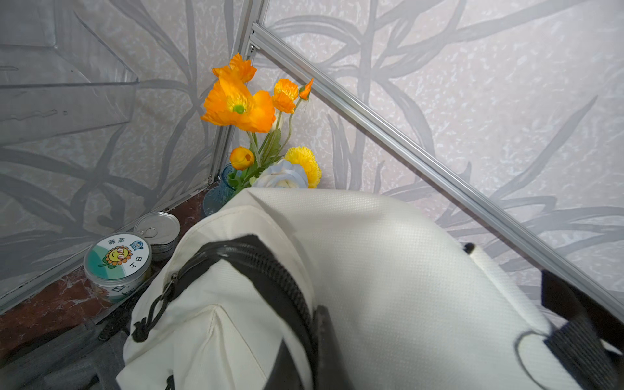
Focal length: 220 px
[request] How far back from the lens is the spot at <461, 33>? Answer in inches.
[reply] ~13.9 inches
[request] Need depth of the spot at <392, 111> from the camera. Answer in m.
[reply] ~0.443 metres
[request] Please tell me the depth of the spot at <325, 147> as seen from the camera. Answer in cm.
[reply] ~53.3 centimetres
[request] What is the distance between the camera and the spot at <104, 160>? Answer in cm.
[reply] ~38.1 centimetres
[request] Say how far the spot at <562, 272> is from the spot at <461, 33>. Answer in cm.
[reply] ~45.9 centimetres
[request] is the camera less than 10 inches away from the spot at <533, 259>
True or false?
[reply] false
